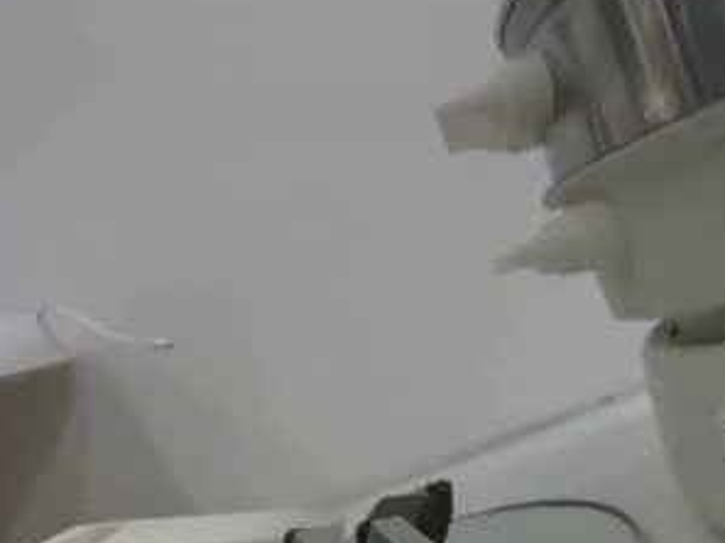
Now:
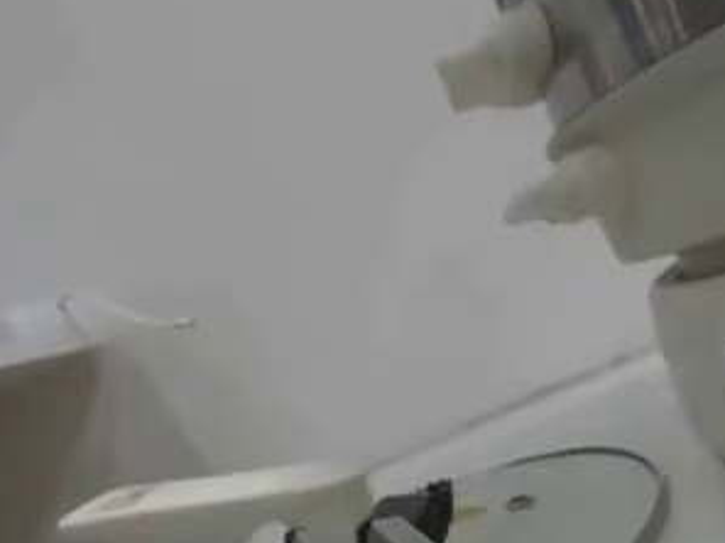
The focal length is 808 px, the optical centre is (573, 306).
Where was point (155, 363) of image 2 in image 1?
[134, 381]
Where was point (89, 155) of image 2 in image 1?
[79, 167]
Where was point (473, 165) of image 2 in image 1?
[470, 196]
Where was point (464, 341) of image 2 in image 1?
[451, 374]
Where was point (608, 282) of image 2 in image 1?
[600, 322]
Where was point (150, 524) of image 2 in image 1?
out of view
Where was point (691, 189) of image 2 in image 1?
[693, 255]
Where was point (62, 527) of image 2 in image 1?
out of view
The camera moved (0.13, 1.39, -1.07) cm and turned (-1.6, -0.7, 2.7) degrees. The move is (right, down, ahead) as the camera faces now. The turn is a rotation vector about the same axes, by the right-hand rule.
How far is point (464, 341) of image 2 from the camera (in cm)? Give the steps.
Same point in image 1: (451, 374)
Lens distortion: small
Without the rotation = (451, 374) rotated by (1.6, 0.7, -2.7) degrees = (464, 357)
Parallax in y = 357 - 341 = 16 px
Pixels from centre = 357 - 306 = 51 px
Depth = (focal length * move down - pixels from centre * move ahead) / parallax = (808 * 1.39 - 51 * (-1.07)) / 16 = (1123.12 - (-54.57)) / 16 = 1177.69 / 16 = 73.6 cm
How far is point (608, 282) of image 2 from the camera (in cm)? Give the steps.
Same point in image 1: (600, 322)
Lens distortion: small
Without the rotation = (600, 322) rotated by (1.6, 0.7, -2.7) degrees = (610, 298)
Parallax in y = 298 - 282 = 16 px
Pixels from centre = 298 - 306 = -8 px
Depth = (focal length * move down - pixels from centre * move ahead) / parallax = (808 * 1.39 - (-8) * (-1.07)) / 16 = (1123.12 - 8.56) / 16 = 1114.56 / 16 = 69.7 cm
